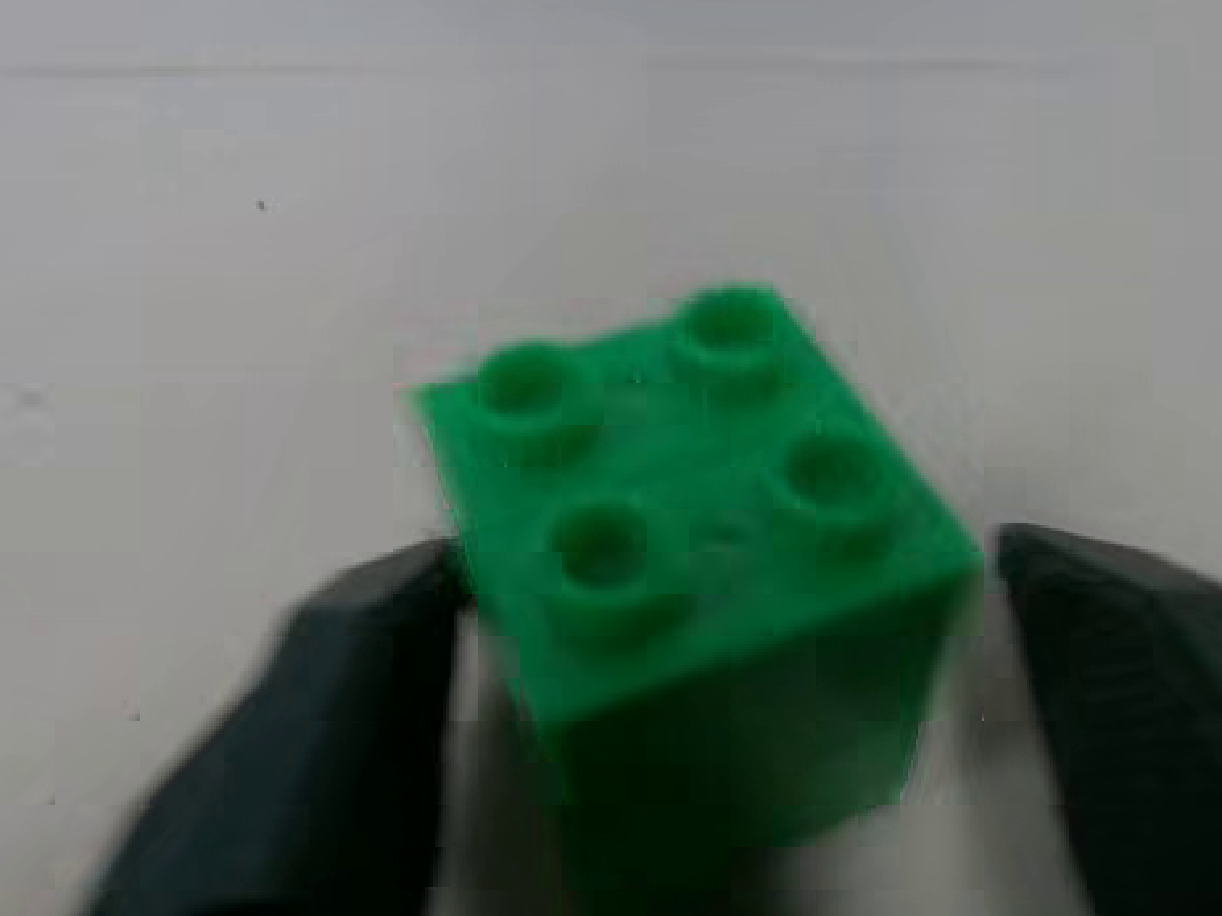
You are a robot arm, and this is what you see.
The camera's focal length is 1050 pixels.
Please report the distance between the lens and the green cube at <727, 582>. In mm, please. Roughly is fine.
The depth is 75 mm.
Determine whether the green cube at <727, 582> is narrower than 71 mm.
yes
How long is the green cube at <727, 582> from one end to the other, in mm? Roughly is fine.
That's around 50 mm.
